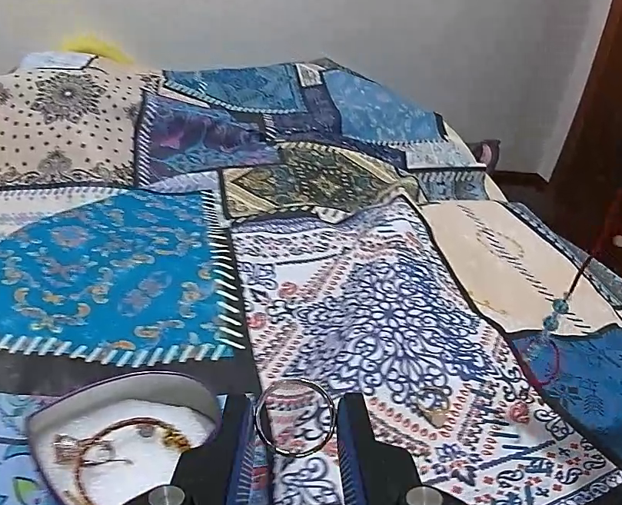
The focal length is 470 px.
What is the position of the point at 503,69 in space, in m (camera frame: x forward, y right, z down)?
(1.812, 0.824, -0.798)

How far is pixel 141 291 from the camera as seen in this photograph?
31.9 centimetres

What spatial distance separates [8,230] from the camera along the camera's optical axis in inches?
18.18

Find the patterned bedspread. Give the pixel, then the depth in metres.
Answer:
(374,303), 0.289 metres

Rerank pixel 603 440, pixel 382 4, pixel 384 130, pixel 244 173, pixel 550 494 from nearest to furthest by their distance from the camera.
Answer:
pixel 550 494 < pixel 603 440 < pixel 244 173 < pixel 384 130 < pixel 382 4

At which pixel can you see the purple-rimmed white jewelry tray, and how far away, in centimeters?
(120, 403), 21.9 centimeters

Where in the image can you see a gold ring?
(439, 406)

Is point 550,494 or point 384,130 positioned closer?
point 550,494

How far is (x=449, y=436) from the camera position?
218 mm

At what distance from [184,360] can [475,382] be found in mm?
174

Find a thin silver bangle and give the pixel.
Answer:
(294, 416)

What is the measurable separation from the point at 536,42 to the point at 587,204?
77.0 centimetres

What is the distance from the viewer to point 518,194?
2.196 meters

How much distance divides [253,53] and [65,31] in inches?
24.14

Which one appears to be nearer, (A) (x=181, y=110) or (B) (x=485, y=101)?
(A) (x=181, y=110)

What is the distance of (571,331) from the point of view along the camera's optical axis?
1.066ft

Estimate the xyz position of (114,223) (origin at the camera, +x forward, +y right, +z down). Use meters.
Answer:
(0.400, -0.176, -0.028)

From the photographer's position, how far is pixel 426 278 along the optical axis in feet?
1.050

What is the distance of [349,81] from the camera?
0.860m

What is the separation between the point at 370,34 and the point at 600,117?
1151 mm

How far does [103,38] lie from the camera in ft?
4.094
